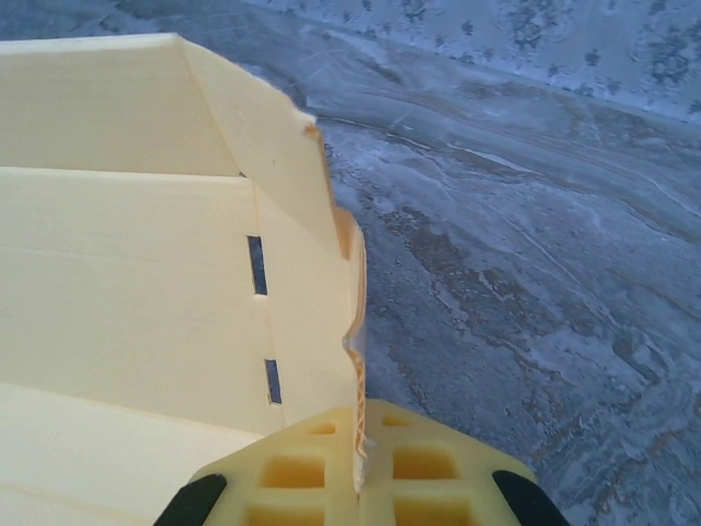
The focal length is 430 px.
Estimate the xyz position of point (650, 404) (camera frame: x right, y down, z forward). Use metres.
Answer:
(0.140, 0.066, 0.199)

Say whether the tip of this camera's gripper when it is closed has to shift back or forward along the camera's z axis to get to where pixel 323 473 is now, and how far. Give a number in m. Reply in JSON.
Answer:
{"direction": "back", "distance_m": 0.025}

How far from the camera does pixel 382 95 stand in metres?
0.369

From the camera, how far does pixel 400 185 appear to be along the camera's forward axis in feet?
0.979

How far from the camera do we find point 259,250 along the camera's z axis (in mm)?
126

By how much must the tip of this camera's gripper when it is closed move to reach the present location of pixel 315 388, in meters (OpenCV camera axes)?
(-0.013, 0.005, 0.046)

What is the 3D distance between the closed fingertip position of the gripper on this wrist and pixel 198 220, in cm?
7.3

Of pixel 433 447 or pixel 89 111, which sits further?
pixel 89 111

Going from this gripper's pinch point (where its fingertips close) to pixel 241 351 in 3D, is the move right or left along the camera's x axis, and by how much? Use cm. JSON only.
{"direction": "left", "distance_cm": 3.9}

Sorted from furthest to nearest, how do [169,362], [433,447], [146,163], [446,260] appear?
1. [446,260]
2. [169,362]
3. [146,163]
4. [433,447]

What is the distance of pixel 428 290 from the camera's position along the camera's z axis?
0.244 metres

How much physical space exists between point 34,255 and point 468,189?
0.802 feet

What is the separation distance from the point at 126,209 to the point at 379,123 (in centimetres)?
25.3

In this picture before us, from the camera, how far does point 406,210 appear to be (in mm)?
283

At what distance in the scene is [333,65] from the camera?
1.327 feet

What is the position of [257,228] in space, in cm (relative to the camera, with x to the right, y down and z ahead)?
(-2.6, -1.0, 12.0)

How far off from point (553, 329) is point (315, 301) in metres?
0.158

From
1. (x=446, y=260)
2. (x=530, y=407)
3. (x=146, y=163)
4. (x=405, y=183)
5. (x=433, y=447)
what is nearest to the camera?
(x=433, y=447)

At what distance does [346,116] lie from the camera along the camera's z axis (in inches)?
13.85

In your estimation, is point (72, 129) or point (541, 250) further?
point (541, 250)

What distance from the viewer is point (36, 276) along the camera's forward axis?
0.152 m

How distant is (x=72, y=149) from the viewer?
120 millimetres

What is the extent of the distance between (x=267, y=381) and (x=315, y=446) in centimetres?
8.3

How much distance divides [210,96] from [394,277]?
6.78 inches

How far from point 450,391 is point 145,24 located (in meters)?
0.519

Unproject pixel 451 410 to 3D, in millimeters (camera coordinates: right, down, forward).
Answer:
(47, 69, 202)

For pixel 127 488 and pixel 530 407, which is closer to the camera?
pixel 127 488
